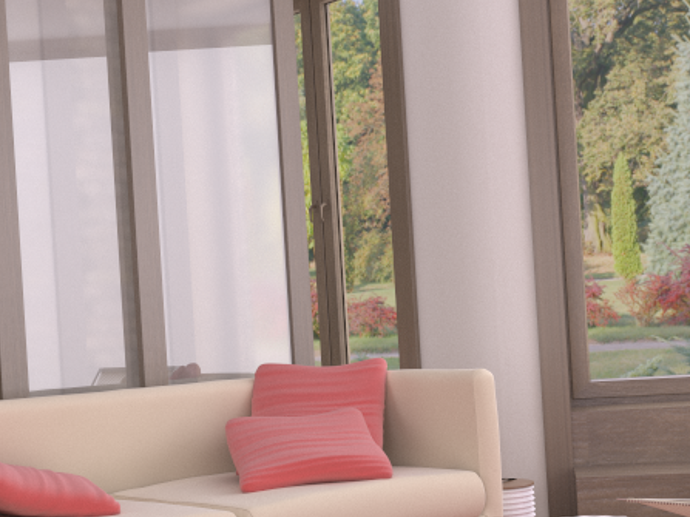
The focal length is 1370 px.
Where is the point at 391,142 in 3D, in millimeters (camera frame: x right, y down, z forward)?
(218, -546, 6540)

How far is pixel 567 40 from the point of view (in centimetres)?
644

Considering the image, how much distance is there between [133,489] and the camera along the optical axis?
4.39 metres

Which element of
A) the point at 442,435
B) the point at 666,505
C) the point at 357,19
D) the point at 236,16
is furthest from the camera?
the point at 357,19

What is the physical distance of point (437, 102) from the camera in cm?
635

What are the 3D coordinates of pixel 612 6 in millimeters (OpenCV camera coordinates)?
(1230, -1157, 6434)

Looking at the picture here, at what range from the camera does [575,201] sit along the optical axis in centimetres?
641

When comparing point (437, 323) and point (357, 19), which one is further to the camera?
point (357, 19)

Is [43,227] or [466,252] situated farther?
[466,252]

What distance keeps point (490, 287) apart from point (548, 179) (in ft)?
1.77

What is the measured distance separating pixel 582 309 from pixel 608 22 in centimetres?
133

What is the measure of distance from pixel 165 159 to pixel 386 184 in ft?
7.44

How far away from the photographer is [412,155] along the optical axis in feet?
21.2

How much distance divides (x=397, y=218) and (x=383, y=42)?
84 cm

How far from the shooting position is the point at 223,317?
5.11 metres

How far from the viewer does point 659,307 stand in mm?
6353

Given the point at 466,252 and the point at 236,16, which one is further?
the point at 466,252

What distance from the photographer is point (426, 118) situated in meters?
6.40

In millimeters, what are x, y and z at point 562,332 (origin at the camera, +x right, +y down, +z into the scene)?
(952, 326, 6019)

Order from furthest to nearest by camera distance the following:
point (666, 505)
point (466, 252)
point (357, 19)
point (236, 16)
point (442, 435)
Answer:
point (357, 19) → point (466, 252) → point (236, 16) → point (442, 435) → point (666, 505)

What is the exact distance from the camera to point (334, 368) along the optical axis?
4832mm

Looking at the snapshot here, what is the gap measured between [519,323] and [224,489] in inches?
87.5

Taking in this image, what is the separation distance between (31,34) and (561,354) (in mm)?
2682
